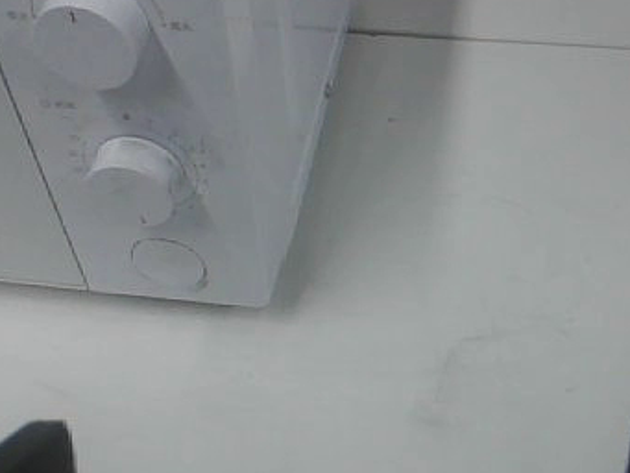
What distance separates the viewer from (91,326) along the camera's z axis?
467mm

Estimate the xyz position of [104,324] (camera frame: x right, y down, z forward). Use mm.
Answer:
(-106, 44, 468)

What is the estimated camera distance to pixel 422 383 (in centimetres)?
43.2

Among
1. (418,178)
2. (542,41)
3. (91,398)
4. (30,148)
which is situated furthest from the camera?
(542,41)

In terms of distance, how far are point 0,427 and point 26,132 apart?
0.469 ft

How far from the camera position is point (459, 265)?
477 millimetres

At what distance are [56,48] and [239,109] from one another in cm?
6.9

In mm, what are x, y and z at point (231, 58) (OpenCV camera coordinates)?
(-30, -65, 337)

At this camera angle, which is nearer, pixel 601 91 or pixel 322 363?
pixel 322 363

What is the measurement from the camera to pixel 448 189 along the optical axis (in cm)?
51.3

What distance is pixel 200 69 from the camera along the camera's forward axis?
0.340 m

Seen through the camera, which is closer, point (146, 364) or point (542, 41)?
point (146, 364)

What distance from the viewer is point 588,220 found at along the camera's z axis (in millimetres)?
492

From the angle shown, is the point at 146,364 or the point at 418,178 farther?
the point at 418,178

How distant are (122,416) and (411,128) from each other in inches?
9.39

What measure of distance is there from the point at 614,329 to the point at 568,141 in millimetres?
133

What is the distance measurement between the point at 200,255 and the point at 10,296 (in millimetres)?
122

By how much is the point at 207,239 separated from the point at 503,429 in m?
0.158

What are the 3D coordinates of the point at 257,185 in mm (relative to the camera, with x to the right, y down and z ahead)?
(-24, -22, 394)

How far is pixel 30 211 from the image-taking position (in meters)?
0.419

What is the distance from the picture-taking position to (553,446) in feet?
1.332

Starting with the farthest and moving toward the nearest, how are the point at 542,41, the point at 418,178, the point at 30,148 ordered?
the point at 542,41, the point at 418,178, the point at 30,148

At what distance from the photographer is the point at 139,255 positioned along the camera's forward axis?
431mm
